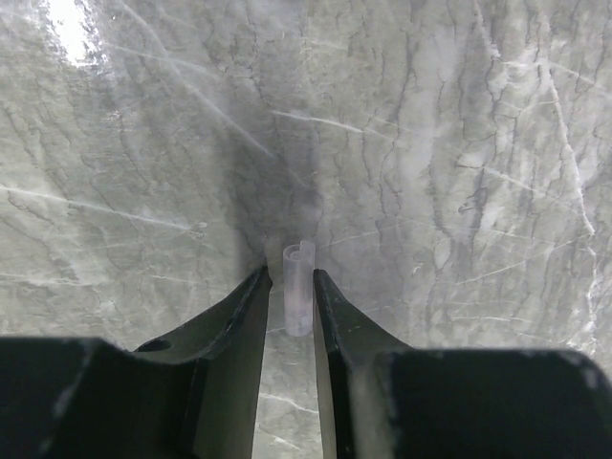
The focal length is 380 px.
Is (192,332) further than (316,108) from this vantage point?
No

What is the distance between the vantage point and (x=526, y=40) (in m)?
0.121

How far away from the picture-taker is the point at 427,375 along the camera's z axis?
3.7 cm

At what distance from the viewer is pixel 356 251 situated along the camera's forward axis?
15.5 cm

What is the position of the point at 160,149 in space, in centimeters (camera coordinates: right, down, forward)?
(-4.6, -2.6, 11.9)

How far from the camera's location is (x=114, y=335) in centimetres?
15.4

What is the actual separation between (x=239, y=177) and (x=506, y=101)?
9.8 centimetres

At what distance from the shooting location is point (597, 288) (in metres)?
0.196

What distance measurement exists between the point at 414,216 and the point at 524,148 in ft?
0.160

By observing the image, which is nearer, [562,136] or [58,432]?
[58,432]

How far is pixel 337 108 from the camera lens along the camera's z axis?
0.122 meters

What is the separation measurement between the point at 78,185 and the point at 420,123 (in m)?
0.116

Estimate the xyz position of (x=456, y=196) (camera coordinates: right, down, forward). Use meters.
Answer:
(0.061, -0.014, 0.149)

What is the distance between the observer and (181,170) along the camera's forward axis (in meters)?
0.123

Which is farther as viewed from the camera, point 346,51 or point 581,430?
point 346,51

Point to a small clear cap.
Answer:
[298,288]

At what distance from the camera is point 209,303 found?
0.336 feet

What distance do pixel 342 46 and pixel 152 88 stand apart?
0.190 feet
